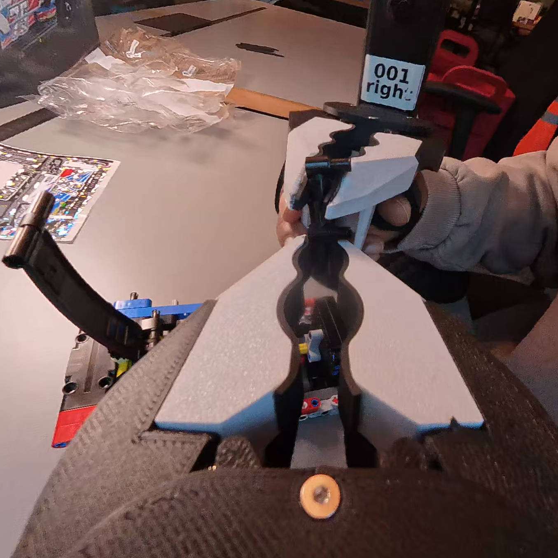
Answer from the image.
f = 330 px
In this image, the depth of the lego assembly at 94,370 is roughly two hundred three millimetres.
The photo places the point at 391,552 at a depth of forty-four millimetres.
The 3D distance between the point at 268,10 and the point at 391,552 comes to one thousand six hundred sixty-seven millimetres.
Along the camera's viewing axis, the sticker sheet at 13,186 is three hundred ninety-four millimetres out.
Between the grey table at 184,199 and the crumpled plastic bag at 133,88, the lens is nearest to the grey table.
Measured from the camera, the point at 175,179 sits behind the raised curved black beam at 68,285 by two hundred seventy-five millimetres.
